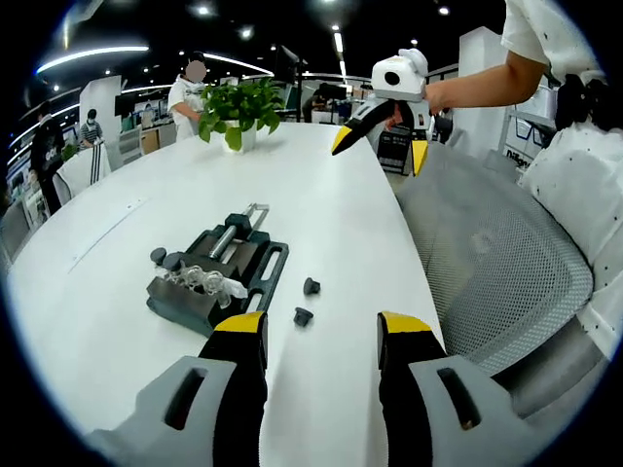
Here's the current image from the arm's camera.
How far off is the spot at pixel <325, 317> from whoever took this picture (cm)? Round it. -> roughly 19 cm
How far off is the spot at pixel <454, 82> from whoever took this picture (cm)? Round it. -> roughly 24 cm
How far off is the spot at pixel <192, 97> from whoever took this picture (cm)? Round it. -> roughly 111 cm
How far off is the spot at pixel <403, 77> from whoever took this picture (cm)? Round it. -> roughly 21 cm
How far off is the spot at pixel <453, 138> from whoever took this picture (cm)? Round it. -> roughly 186 cm
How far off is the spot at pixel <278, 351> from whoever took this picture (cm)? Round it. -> roughly 15 cm
